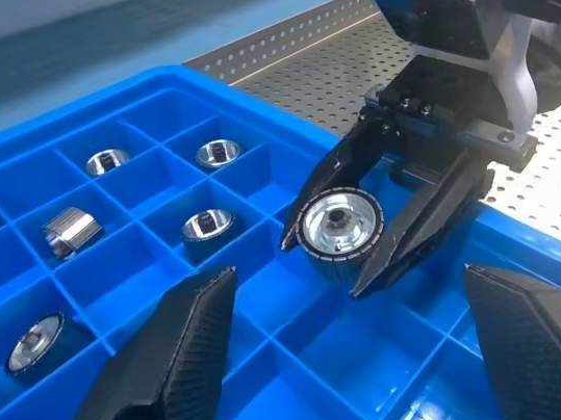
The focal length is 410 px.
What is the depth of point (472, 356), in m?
0.172
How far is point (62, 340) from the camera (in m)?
0.192
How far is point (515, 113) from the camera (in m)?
0.170
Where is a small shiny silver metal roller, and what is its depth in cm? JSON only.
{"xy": [74, 230], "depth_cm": 23.6}
